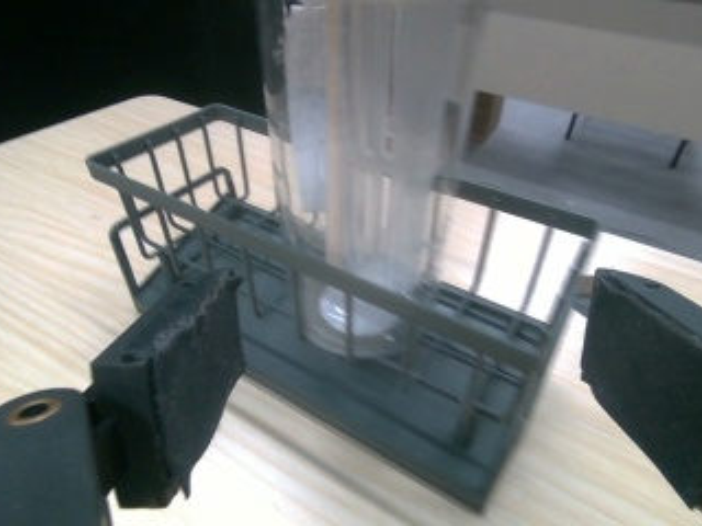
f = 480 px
Give the depth of the surface at (453, 312) relative to the camera. (in centimetres) No need to be exact.
Answer: 25 centimeters.
Find the distance between the surface at (549, 77) and the camera. (in centimetres) No need to be exact.
Answer: 136 centimeters.
Give me the depth of the surface at (106, 229). (in centimetres) No need to be exact.
Answer: 37 centimeters.
From where this photo was taken, how far away is the surface at (661, 169), in centimetres? No need to be exact.
Answer: 174 centimeters.
For this image, determine the depth of the surface at (558, 69). (in centimetres) No need to be exact.
Answer: 133 centimeters.
What is the Euclidean distance between the surface at (106, 229) and the surface at (321, 209), in centimetres? No need to be exact.
Answer: 27 centimeters.
